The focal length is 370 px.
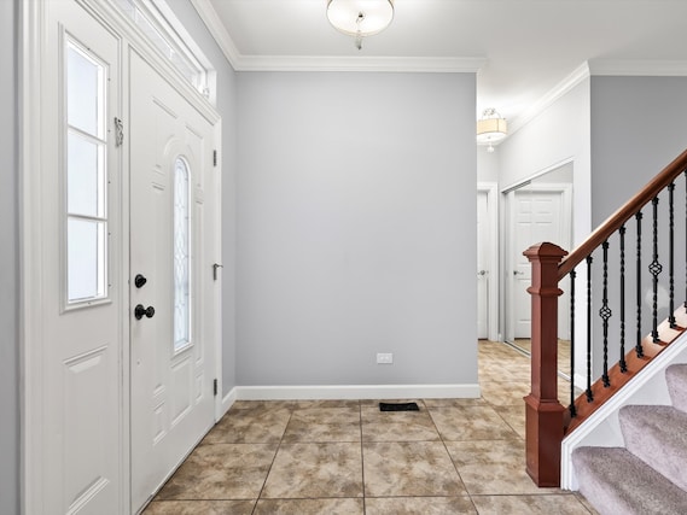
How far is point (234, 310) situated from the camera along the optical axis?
9.93ft

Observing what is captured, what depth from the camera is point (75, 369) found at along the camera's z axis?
1.33 m

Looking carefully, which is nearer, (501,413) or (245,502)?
(245,502)

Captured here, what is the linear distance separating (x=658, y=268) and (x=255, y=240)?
102 inches

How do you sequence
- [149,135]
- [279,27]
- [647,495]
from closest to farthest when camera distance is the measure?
[647,495], [149,135], [279,27]

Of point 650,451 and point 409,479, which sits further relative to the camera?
point 409,479

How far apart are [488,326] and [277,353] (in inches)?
125

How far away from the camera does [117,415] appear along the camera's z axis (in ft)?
5.12

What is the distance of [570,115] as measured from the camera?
3.33 m

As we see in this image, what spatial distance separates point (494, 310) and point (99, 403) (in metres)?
4.53

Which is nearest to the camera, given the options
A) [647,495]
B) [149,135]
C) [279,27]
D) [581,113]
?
[647,495]

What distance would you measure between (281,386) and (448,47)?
9.77ft

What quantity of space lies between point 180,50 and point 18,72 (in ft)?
4.39

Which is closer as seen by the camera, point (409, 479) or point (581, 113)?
point (409, 479)

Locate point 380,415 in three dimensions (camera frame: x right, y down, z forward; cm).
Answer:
(28, 115, 269)

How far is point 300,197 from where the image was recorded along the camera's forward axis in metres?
3.04

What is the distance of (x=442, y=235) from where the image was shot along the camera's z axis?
301 cm

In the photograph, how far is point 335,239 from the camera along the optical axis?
3.04 metres

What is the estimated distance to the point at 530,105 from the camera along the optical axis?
3.89 m

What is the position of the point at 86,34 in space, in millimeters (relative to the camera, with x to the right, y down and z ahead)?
(-915, -797, 1361)

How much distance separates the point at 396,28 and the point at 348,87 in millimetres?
596

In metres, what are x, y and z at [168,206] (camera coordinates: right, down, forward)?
(-0.90, -0.26, 1.94)

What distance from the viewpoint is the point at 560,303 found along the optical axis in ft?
11.9
